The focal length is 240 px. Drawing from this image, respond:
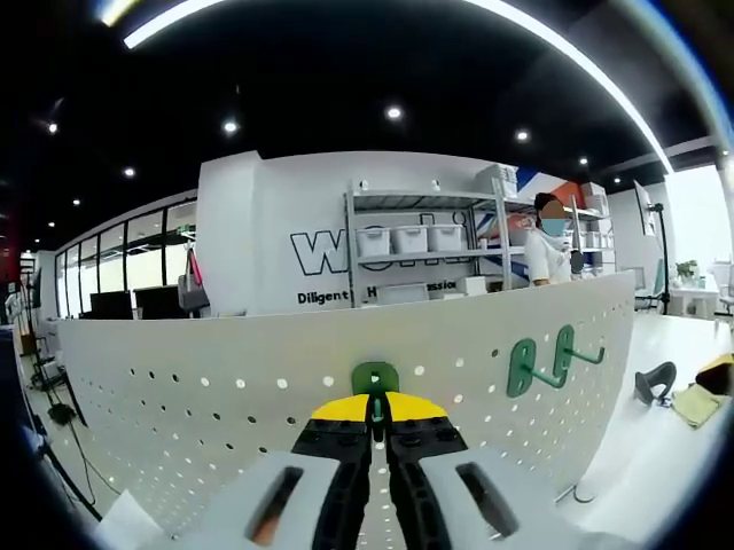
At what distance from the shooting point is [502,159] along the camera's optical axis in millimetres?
2967

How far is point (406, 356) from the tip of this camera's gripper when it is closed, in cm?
2.3

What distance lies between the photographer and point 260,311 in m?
2.30

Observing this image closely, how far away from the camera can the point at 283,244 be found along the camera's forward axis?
2418 mm

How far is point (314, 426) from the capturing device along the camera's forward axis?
0.257ft

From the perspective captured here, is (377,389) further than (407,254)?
No

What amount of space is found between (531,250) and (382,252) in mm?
1183

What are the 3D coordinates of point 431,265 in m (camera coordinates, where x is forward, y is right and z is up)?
(2.656, 0.657, 0.175)

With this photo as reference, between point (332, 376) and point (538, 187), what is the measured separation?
4135 millimetres

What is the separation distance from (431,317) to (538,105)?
3.34 meters

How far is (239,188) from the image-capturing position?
2087mm

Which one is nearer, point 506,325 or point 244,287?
point 506,325

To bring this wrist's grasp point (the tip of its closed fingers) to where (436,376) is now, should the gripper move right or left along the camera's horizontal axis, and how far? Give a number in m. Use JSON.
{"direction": "right", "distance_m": 0.039}

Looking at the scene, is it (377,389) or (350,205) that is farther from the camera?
(350,205)

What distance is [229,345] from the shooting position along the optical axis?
0.11 m

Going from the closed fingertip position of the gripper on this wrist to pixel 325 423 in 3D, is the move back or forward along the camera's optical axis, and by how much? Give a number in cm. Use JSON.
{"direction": "back", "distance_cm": 4.3}

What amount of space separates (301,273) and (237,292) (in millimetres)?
694

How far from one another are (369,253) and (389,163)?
4.268 feet

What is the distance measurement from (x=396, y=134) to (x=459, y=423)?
3.15 m

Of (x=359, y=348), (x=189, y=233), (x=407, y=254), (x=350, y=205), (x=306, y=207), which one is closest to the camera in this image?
(x=359, y=348)

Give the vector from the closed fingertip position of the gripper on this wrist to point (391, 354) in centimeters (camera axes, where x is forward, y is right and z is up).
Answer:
(0.1, 1.3, 1.1)

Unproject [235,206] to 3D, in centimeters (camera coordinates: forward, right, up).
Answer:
(209.1, -138.8, 75.0)

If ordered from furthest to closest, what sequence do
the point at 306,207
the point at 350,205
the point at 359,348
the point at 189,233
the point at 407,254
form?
the point at 189,233
the point at 306,207
the point at 407,254
the point at 350,205
the point at 359,348

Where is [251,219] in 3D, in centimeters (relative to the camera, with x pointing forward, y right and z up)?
(215.0, -120.7, 61.3)

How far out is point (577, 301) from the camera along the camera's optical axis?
0.15m

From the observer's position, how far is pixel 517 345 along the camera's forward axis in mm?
136

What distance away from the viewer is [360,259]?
196.1cm
